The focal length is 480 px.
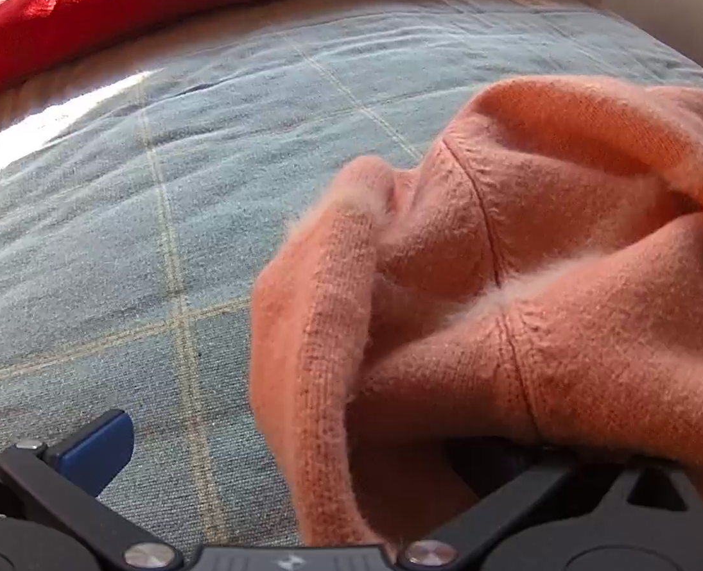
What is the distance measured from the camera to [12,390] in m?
0.18

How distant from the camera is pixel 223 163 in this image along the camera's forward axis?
0.29 meters

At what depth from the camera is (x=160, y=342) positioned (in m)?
0.20

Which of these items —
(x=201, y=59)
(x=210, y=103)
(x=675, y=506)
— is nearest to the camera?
(x=675, y=506)

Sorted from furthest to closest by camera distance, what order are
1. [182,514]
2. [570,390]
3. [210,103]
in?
[210,103], [182,514], [570,390]

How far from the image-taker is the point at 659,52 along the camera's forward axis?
1.623 ft

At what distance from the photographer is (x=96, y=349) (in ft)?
0.65

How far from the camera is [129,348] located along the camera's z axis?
0.20 m

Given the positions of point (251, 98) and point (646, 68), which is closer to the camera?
point (251, 98)

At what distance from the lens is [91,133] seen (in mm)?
336

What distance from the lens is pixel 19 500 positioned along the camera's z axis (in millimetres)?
70

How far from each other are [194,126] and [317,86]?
0.10 m

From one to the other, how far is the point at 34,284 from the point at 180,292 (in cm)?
9.6

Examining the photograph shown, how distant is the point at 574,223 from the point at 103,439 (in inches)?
5.50

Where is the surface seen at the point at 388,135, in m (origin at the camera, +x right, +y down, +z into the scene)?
(0.026, -0.100, 0.308)

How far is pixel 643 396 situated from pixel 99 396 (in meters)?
0.20

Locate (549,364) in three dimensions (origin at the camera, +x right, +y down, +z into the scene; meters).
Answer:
(0.043, 0.017, 0.097)

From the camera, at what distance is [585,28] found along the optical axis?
20.18 inches

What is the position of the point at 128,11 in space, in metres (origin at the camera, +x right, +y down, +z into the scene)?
(-0.248, -0.325, 0.447)

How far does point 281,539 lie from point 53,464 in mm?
91

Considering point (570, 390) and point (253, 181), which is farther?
point (253, 181)

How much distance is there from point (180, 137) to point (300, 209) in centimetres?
13.3

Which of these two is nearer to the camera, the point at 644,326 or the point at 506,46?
the point at 644,326
